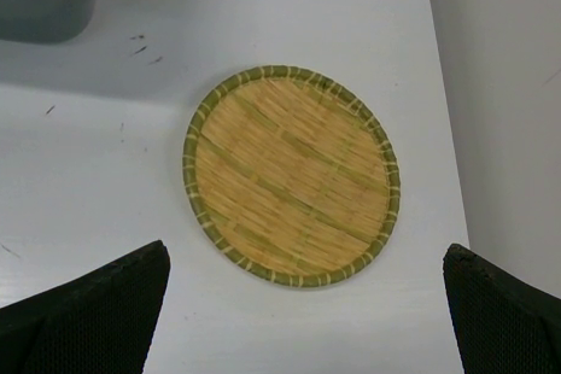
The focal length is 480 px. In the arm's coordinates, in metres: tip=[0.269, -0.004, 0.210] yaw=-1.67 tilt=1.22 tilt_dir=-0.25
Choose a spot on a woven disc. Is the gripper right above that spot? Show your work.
Woven disc: at (292, 183)
Spot straight below the gripper: (204, 306)
Gap right in the image ≈ 0.059 m
Gap up in the image ≈ 0.095 m
Image right, in the arm's axes = (cos(yaw), sin(yaw)) = (cos(-1.67), sin(-1.67)) = (-0.099, -0.995)
Image up, in the arm's axes = (-sin(yaw), cos(yaw)) = (0.995, -0.099)
Move = gap right × image right + gap up × image up = 0.059 × (-0.099, -0.995) + 0.095 × (0.995, -0.099) = (0.089, -0.068) m
Target = tip + move = (0.269, -0.004) + (0.089, -0.068) = (0.358, -0.072) m
Distance to move = √(0.089² + (-0.068)²) = 0.112 m
Lined up (within 0.02 m)? 0.112 ≥ 0.02, so no
